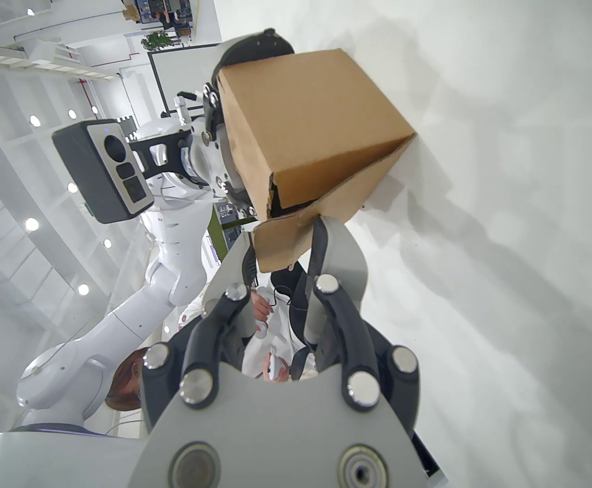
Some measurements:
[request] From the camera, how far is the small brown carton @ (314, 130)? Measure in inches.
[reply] I'd say 4.1 inches.
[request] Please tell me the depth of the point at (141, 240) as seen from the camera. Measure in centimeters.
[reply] Close to 601.3 centimeters.
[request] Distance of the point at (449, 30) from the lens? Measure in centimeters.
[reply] Roughly 7.7 centimeters.
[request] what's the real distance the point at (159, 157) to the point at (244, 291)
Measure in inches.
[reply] approx 7.0 inches
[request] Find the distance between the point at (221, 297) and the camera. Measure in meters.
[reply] Close to 0.084 meters.
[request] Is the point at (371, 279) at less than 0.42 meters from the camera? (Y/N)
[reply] Y
